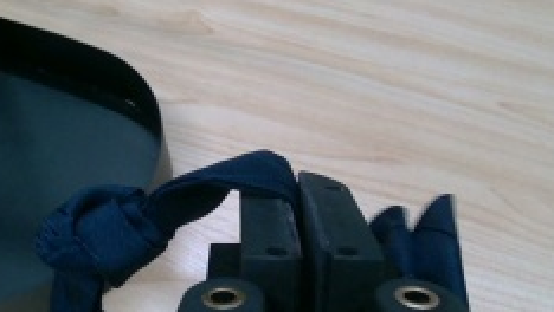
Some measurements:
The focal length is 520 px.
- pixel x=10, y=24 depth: 27.7 cm
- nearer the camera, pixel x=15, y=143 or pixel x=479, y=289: pixel x=479, y=289
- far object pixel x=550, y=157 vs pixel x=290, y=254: pixel x=550, y=157
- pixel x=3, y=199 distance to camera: 23.4 cm
